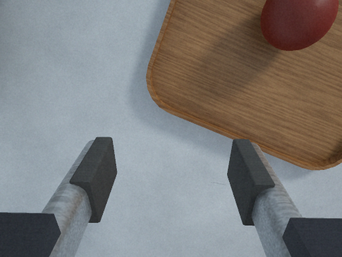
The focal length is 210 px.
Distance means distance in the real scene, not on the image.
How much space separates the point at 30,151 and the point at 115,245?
0.415 ft

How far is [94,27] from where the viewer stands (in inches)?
6.30

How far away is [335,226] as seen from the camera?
0.171ft

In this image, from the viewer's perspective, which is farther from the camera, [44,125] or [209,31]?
[44,125]

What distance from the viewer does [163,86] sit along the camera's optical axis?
0.546 ft

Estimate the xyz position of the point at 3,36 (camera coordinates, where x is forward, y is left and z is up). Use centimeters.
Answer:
(16.7, 13.1, 7.2)

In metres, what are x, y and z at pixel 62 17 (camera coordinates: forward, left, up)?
(0.160, 0.081, 0.082)

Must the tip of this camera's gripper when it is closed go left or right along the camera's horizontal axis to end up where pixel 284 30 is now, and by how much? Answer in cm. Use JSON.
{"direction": "right", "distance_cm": 6.3}

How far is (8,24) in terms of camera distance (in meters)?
0.16

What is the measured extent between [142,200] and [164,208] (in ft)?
0.08

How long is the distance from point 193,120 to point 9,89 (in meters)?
0.16

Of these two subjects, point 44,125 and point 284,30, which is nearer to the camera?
point 284,30

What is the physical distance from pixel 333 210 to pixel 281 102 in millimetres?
116

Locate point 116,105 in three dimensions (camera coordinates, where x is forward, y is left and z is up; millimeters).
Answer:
(177, 45, 19)

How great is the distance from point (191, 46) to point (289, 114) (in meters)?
0.09

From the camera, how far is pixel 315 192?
0.19m

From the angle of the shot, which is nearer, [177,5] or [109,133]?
[177,5]

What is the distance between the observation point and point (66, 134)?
189mm

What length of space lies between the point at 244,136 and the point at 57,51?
16.2cm

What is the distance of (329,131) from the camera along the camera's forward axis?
6.60 inches

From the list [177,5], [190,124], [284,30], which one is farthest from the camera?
[190,124]

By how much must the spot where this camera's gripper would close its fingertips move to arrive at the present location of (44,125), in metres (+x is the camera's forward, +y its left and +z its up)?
(0.087, 0.112, 0.015)

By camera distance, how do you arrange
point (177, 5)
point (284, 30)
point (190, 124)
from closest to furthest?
point (284, 30), point (177, 5), point (190, 124)

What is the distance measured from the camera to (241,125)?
0.563ft

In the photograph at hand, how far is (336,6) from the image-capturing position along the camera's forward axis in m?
0.11

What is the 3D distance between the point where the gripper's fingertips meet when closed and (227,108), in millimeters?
86
